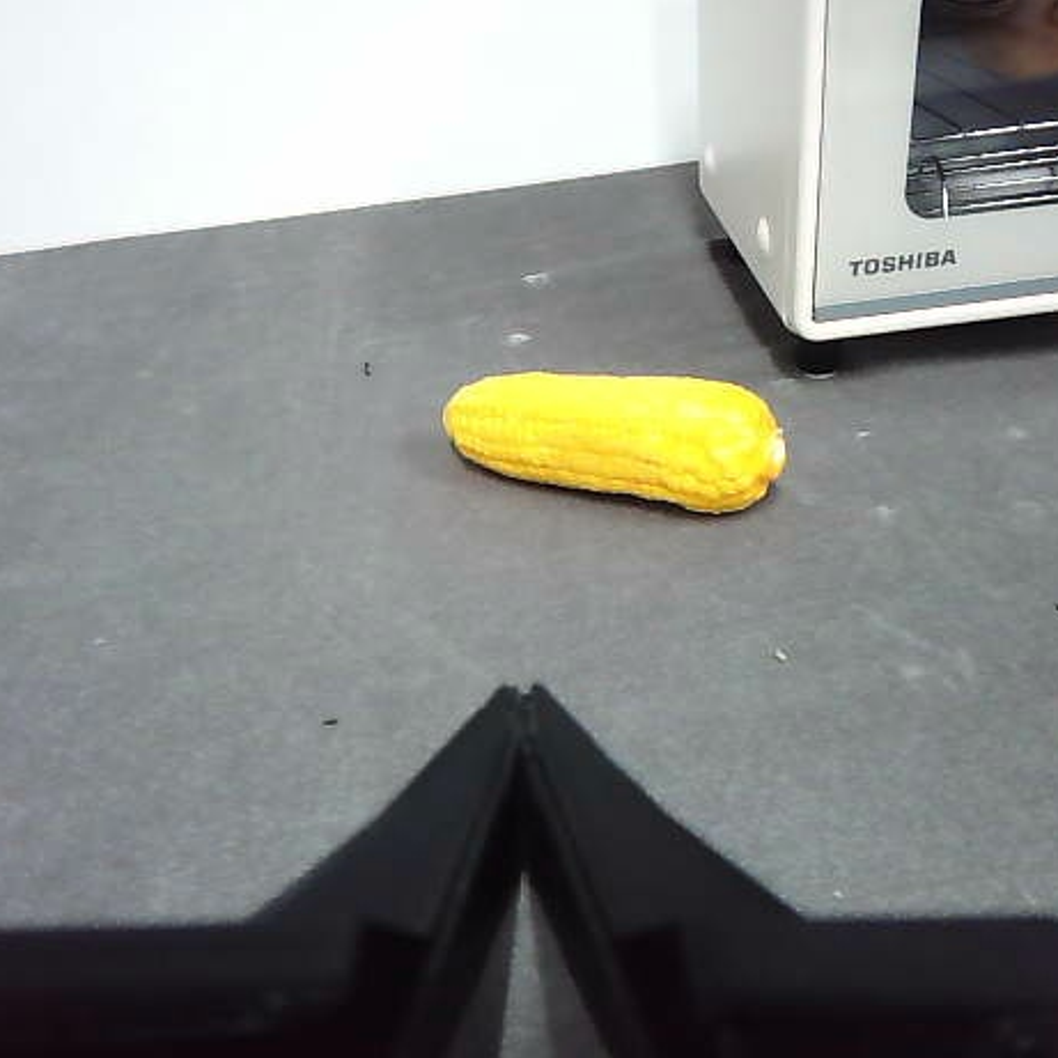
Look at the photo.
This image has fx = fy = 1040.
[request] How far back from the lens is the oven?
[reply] 37.8 centimeters
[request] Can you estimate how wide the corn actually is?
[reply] 4.3 centimeters
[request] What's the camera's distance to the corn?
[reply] 36.7 centimeters
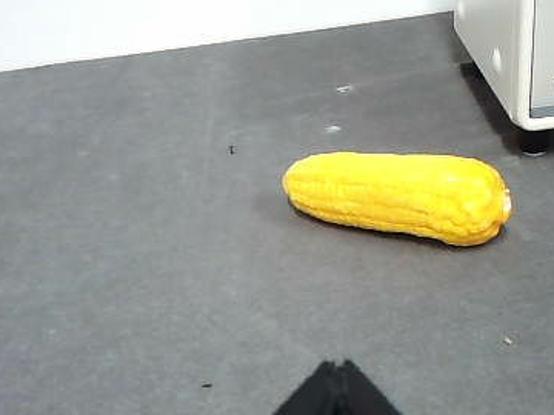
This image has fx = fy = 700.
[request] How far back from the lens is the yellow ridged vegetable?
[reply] 36.7 centimeters
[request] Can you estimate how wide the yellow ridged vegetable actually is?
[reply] 4.3 centimeters
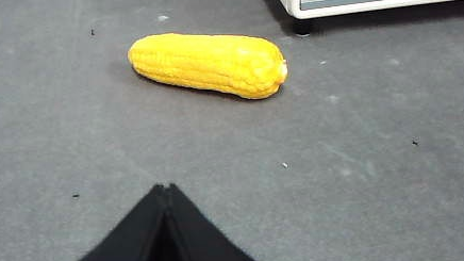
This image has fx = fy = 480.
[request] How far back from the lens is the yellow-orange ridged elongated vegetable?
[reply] 36.6 centimeters
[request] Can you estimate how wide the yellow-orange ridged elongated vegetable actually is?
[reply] 4.4 centimeters
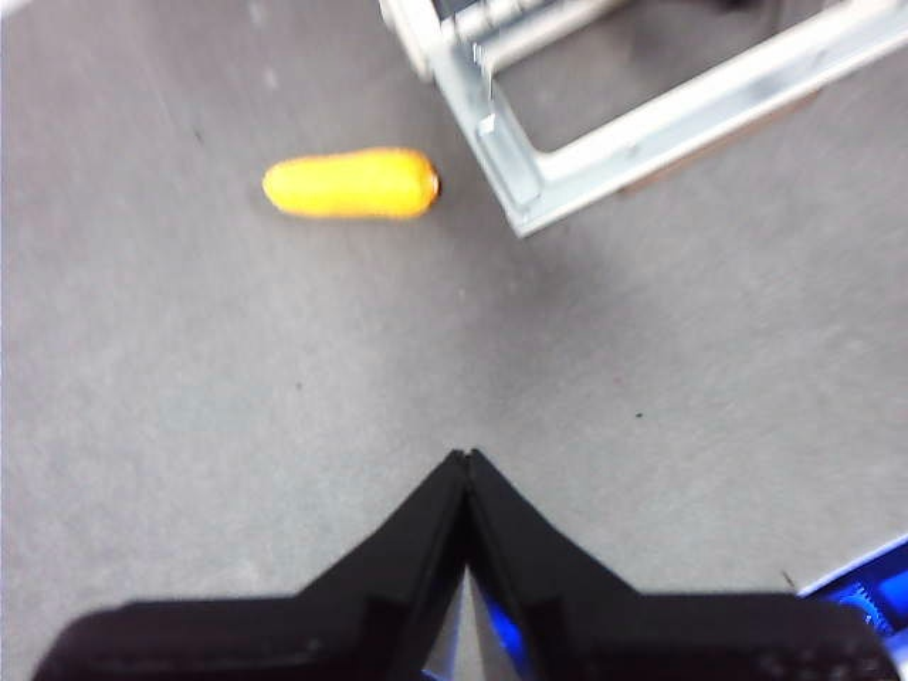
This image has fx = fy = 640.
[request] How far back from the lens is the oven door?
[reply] 39.7 centimeters
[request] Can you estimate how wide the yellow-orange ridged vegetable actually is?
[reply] 4.6 centimeters
